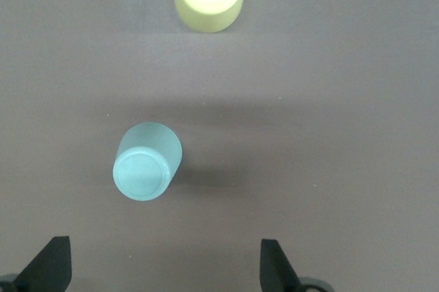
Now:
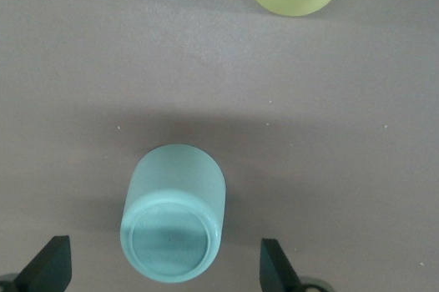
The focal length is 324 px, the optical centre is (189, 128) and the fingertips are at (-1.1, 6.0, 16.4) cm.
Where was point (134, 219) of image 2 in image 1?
[120, 165]
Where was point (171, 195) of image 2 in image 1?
[139, 149]
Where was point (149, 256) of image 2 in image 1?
[130, 185]
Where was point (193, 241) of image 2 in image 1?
[154, 175]
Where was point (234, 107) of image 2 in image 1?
[181, 94]
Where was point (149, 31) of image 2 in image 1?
[120, 50]
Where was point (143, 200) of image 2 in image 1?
[124, 154]
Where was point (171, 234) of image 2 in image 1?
[141, 171]
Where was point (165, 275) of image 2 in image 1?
[140, 196]
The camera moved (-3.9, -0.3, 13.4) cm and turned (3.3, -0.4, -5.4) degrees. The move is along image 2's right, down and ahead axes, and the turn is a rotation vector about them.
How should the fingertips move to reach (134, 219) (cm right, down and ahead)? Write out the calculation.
Same point in image 1: (120, 165)
Lens distortion: small
Corrected for the turn = (120, 165) rotated by (-3.3, 0.4, 5.4) degrees = (118, 177)
Shift in y = 177 - 219 = -42 px
Pixels from centre = 177 - 128 = 49 px
Depth = (focal length × move down - pixels from centre × move ahead) / shift = (324 × (-0.3) - 49 × 13.4) / (-42) = (-97.2 - 656.6) / (-42) = -753.8 / (-42) = 17.9 cm
Right of the camera = (x - centre x) × depth / focal length = (134 - 189) × 17.9 / 324 = -3.0 cm
Down from the camera = (y - centre y) × depth / focal length = (219 - 128) × 17.9 / 324 = 5.0 cm
Offset = (right, down, depth) - fingertips = (-3.0, 5.0, 17.9) - (-1.1, 6.0, 16.4) = (-1.9, -1.0, 1.5) cm
If I closed now, would that point be between the fingertips? no
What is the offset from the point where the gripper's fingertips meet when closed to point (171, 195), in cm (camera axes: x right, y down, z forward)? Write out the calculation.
Same point in image 1: (139, 149)
Lens distortion: small
Corrected for the turn = (139, 149) rotated by (-3.3, 0.4, 5.4) degrees = (138, 163)
Shift in x = 138 - 171 = -33 px
Pixels from centre = 138 - 189 = -51 px
Depth = (focal length × move right - pixels from centre × move ahead) / shift = (324 × (-3.9) - (-51) × 13.4) / (-33) = (-1263.6 - (-683.4)) / (-33) = -580.2 / (-33) = 17.6 cm
Right of the camera = (x - centre x) × depth / focal length = (171 - 189) × 17.6 / 324 = -1.0 cm
Down from the camera = (y - centre y) × depth / focal length = (195 - 128) × 17.6 / 324 = 3.6 cm
Offset = (right, down, depth) - fingertips = (-1.0, 3.6, 17.6) - (-1.1, 6.0, 16.4) = (0.1, -2.4, 1.2) cm
If I closed now, would that point be between the fingertips? no
